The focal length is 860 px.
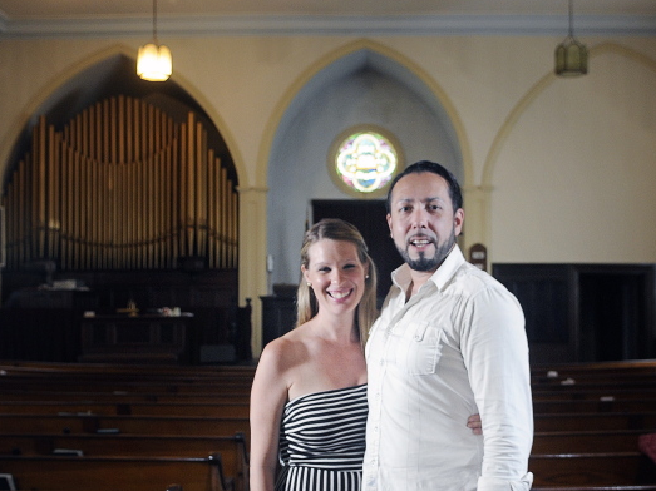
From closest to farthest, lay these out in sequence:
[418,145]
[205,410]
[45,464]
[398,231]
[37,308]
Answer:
[398,231]
[45,464]
[205,410]
[37,308]
[418,145]

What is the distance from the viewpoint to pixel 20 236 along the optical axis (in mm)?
11416

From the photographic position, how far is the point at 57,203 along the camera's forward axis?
11435mm

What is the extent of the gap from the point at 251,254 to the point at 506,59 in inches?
165

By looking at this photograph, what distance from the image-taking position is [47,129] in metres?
11.5

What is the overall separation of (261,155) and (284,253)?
1701mm

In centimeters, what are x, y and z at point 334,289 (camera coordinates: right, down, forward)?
(1, 9, 166)

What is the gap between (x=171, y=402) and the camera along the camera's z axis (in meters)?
4.85

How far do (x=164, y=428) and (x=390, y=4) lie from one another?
25.5 ft

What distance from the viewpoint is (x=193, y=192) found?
1138 centimetres

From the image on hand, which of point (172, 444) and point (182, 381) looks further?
point (182, 381)

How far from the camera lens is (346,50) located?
37.1 feet

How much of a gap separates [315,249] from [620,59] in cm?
1062

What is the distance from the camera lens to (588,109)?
37.0ft

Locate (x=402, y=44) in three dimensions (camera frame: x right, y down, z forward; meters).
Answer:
(0.97, -2.62, 11.32)

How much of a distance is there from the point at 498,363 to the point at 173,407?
11.6 feet

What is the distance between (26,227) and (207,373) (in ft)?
18.1

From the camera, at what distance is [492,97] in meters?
11.3

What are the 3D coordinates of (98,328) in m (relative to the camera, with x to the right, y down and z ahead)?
(-2.61, 0.95, 9.91)

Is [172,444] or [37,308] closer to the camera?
[172,444]

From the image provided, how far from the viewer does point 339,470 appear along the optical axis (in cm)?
162

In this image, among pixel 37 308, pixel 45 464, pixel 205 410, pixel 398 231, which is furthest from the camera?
pixel 37 308

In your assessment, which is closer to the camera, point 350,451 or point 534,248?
point 350,451
